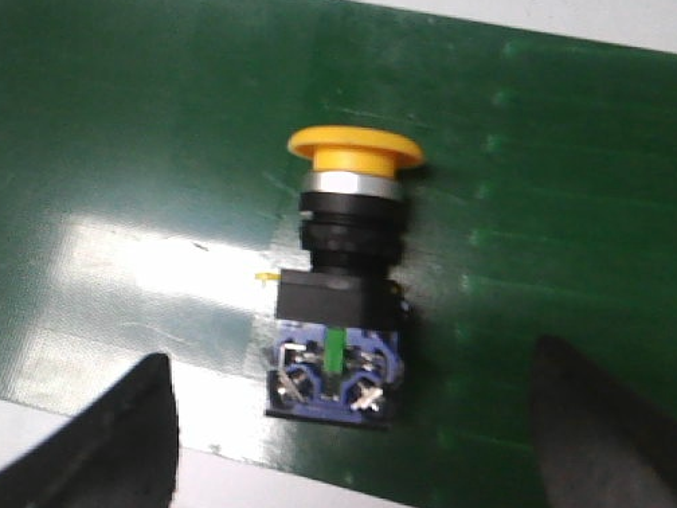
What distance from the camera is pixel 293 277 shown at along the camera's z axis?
175 mm

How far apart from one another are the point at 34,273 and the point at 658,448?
0.636 ft

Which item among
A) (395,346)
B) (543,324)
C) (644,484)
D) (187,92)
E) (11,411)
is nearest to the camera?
(644,484)

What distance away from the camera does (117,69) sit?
22.3 cm

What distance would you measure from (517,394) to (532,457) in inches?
0.70

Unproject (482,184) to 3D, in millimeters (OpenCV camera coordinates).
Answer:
(45, -22, 206)

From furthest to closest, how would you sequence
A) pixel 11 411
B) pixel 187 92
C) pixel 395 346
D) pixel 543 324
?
1. pixel 11 411
2. pixel 187 92
3. pixel 543 324
4. pixel 395 346

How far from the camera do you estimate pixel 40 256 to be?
0.217 metres

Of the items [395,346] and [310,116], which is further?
[310,116]

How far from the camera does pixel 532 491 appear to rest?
19.4 cm

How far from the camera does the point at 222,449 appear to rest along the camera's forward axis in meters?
0.204

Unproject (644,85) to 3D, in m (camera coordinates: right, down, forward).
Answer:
(0.096, -0.053, 0.205)

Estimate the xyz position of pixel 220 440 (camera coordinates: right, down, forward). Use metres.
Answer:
(-0.035, 0.056, 0.205)

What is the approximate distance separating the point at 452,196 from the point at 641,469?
0.446ft

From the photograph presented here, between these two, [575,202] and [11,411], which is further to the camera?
[11,411]

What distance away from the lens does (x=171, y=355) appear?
20.9 cm

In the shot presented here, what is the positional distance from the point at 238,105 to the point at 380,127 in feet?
0.157

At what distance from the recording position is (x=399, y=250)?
0.206 meters

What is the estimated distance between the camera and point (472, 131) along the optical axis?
209 millimetres

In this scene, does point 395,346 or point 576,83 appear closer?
point 395,346

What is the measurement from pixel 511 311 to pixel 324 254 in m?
0.062

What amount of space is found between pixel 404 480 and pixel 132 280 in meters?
0.104

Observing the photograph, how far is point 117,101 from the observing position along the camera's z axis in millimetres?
222
